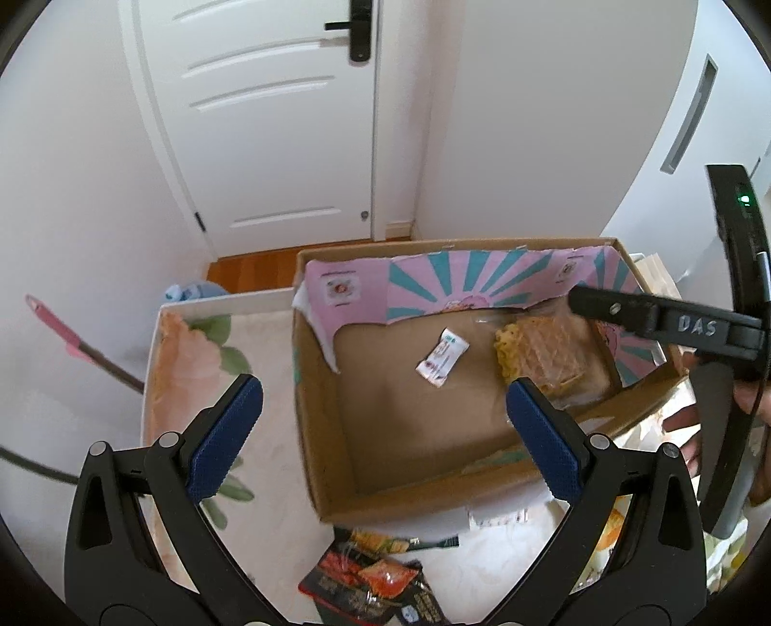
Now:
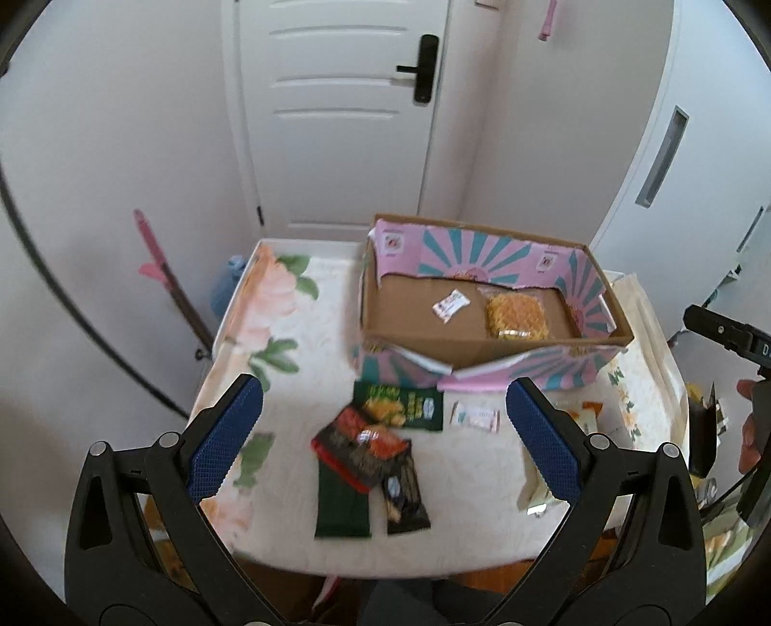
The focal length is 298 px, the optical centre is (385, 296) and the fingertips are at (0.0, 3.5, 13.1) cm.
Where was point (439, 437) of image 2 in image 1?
[455, 550]
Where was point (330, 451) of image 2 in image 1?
[324, 597]
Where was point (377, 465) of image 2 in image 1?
[385, 606]
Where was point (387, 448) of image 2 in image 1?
[393, 586]
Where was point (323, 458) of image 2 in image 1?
[318, 600]
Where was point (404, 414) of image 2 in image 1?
[405, 542]
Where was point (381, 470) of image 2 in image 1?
[391, 607]
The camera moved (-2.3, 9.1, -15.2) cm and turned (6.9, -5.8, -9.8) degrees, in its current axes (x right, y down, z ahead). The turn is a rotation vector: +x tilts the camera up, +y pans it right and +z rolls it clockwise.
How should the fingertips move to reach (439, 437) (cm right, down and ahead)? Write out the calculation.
Same point in image 1: (455, 550)
Lens distortion: too large to triangulate
Depth by eye ≈ 30.2 cm
Right of the camera ≈ 6.0 cm
Down from the camera ≈ 15.8 cm
From the fingertips = (right, down, depth) - fingertips = (6.0, 15.8, 30.2) - (0.0, 3.5, 13.1) = (6.0, 12.3, 17.1) cm
Would closing now pinch that exact spot? no
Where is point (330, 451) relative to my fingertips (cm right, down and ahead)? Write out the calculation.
Same point in image 1: (324, 597)
Lens distortion: too large to triangulate
Depth by eye ≈ 26.9 cm
Right of the camera ≈ -5.6 cm
Down from the camera ≈ 15.7 cm
From the fingertips = (right, down, depth) - fingertips = (-5.6, 15.7, 26.9) - (0.0, 3.5, 13.1) = (-5.6, 12.2, 13.8) cm
Would closing now pinch that exact spot? no
